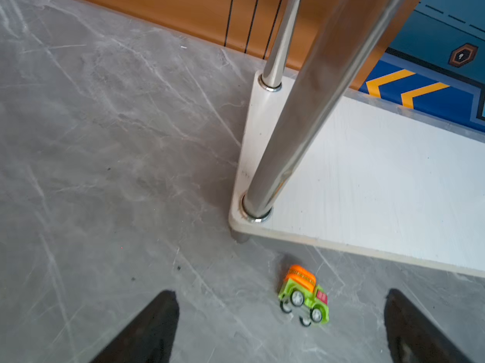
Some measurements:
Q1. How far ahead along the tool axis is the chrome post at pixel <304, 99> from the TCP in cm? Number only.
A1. 6.4

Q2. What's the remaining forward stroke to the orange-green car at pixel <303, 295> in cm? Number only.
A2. 10.1

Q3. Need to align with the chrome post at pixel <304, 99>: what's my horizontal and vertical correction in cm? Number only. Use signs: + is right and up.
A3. +1.3, +5.5

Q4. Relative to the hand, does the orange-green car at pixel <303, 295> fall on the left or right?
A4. right

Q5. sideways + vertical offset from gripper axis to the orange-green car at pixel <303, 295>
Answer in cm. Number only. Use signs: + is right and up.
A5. +2.4, -13.0

